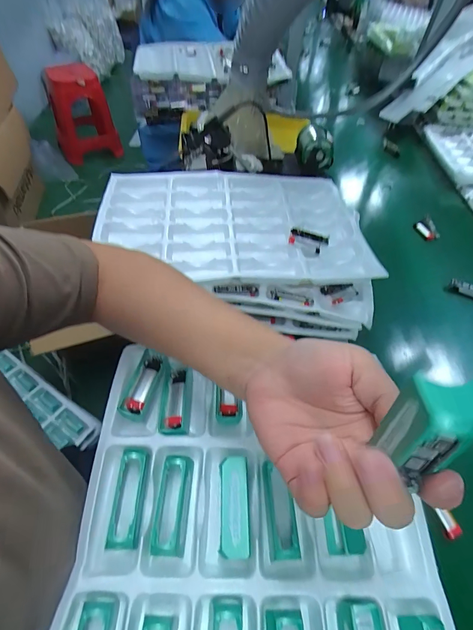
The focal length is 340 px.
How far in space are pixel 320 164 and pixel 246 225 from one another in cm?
27.4

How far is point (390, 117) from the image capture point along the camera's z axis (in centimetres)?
114.4

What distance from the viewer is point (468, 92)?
1057mm

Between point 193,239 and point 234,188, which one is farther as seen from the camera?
point 234,188

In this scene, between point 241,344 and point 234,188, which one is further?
point 234,188

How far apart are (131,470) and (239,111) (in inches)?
25.25

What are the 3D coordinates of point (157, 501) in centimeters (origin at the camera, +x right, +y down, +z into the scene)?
(-7.1, 16.9, 30.5)

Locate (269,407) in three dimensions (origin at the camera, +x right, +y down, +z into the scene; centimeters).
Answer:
(2.3, 6.4, 23.2)

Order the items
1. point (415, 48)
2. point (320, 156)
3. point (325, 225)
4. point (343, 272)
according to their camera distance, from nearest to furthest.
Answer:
point (343, 272) → point (325, 225) → point (320, 156) → point (415, 48)

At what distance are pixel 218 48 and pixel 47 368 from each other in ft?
4.355

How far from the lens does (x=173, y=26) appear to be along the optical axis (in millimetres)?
1529

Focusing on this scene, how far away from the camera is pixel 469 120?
3.657 ft

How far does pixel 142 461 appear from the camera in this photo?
0.321 m

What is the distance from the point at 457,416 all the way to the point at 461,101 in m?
1.352

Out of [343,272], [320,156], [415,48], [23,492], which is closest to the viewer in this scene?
[23,492]

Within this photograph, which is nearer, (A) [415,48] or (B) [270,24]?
(B) [270,24]

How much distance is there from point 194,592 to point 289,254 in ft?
1.500

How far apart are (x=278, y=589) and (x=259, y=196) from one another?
1.978 ft

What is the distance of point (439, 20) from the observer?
1.194 m

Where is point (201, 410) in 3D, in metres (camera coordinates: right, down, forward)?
(-0.038, 0.104, 0.365)

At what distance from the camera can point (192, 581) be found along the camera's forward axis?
26.9 centimetres

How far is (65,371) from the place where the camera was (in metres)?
1.360

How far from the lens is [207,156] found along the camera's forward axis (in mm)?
747
